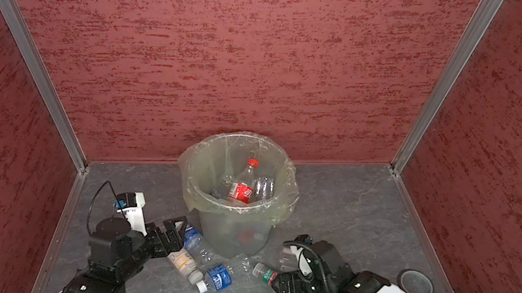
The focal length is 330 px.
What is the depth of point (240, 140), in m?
0.920
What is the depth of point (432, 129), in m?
1.078
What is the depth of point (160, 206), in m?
1.123
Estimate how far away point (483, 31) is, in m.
0.861
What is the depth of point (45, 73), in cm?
98.4
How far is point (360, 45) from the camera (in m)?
0.912
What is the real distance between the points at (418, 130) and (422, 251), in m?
0.410
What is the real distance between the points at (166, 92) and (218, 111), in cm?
17.6
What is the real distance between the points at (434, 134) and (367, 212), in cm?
32.6
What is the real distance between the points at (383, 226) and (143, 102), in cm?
87.1
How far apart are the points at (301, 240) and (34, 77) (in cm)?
88.7
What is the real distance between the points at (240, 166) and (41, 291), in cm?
68.3
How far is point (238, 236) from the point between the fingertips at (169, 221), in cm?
25.2
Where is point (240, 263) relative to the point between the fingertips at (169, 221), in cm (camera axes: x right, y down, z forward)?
17.1, 12.7, 15.6
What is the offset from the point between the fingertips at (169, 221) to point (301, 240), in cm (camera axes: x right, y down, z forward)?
31.0, 4.4, 1.4
